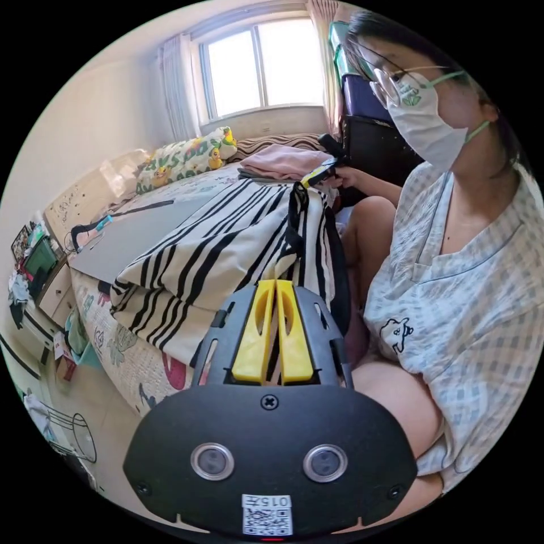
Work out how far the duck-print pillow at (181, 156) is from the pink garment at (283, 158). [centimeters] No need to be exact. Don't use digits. One hundred fifty centimetres
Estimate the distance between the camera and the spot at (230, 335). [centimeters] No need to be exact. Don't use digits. Eight centimetres
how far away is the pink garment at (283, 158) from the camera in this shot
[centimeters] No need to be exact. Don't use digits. Seventy-five centimetres
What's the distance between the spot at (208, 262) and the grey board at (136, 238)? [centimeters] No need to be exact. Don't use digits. Fifty-seven centimetres
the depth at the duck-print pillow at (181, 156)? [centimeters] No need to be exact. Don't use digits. One hundred thirty-five centimetres
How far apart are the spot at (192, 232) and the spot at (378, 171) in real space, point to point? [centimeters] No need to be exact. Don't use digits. One hundred forty-seven centimetres
